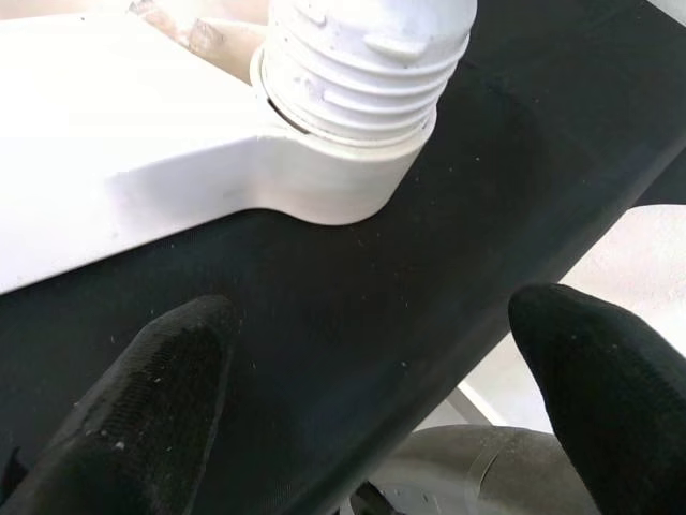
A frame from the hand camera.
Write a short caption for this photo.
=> Gripper fingers near a white ribbed fitting on a dark surface
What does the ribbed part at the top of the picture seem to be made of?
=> White plastic
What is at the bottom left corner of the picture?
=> It is a dark, fabric-textured fingertip that looks like part of the gripper.
So how far is the socket collar at (344,173) from point (251,281)? Use a full sentence.
=> The direct distance between the socket collar at (344,173) and point (251,281) works out to 5.2 centimeters.
